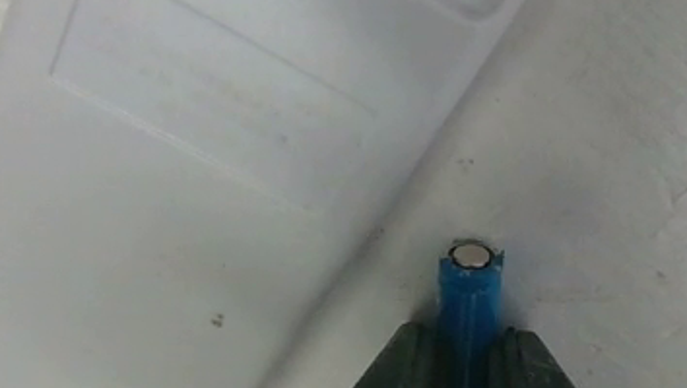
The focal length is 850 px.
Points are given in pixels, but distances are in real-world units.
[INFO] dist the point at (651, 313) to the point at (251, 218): 6.9 cm
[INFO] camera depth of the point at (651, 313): 13.7 cm
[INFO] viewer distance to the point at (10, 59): 11.4 cm
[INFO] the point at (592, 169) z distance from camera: 12.6 cm
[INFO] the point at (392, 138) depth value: 11.1 cm
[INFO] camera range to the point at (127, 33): 10.9 cm
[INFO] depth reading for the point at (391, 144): 11.1 cm
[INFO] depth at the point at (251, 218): 12.0 cm
